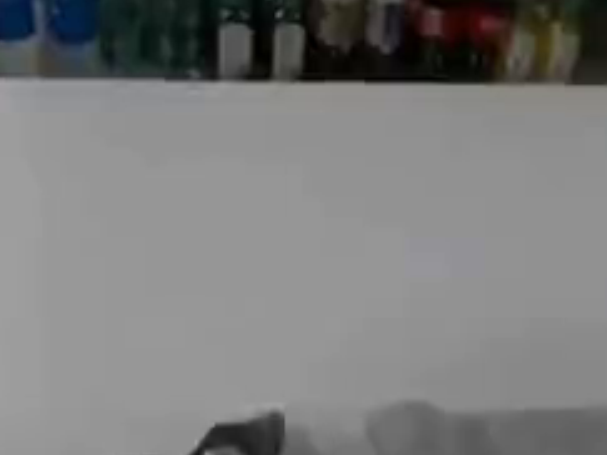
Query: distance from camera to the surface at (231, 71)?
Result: Around 1.190 m
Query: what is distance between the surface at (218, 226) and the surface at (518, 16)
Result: Around 1.024 m
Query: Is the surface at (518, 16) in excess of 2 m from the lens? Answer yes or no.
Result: No
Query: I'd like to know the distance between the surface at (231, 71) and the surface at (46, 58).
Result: Around 0.244 m
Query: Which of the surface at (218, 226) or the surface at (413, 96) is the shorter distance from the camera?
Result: The surface at (218, 226)
